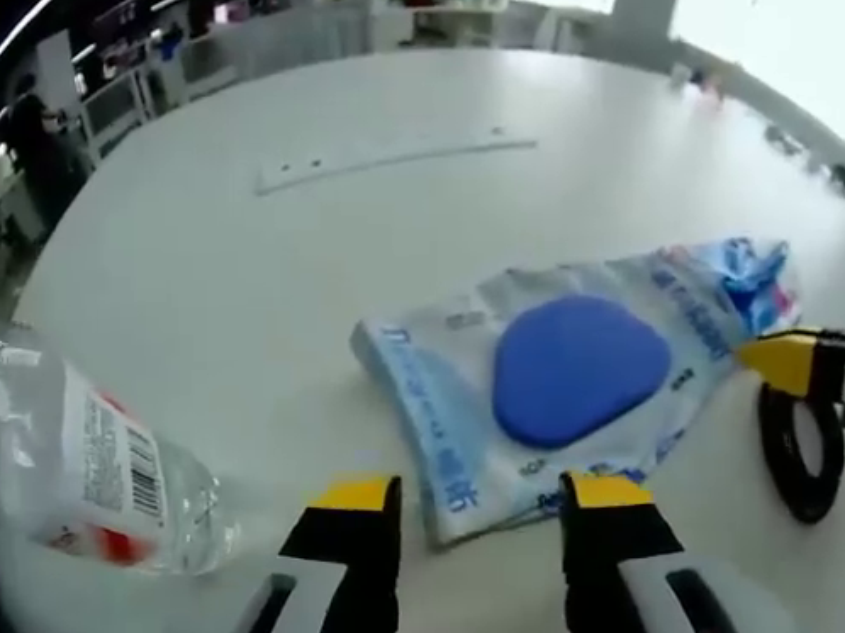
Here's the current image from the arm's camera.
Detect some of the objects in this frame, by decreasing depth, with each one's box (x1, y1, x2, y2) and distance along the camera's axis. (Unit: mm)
- blue plastic lid: [492, 295, 670, 450], 182 mm
- blue and white plastic packet: [351, 238, 799, 545], 177 mm

